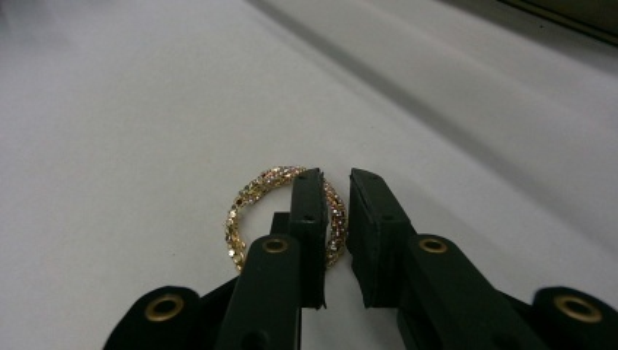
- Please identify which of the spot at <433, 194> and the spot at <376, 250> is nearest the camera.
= spot at <376, 250>
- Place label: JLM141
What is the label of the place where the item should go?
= JLM141
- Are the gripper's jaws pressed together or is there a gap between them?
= There is a gap between the jaws.
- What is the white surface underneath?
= The sparkly gold ring-shaped object
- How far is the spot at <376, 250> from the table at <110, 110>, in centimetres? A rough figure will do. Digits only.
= 17
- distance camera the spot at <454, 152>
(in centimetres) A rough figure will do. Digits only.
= 12
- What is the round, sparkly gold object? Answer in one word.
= Bracelet
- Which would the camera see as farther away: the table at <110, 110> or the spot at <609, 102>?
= table at <110, 110>
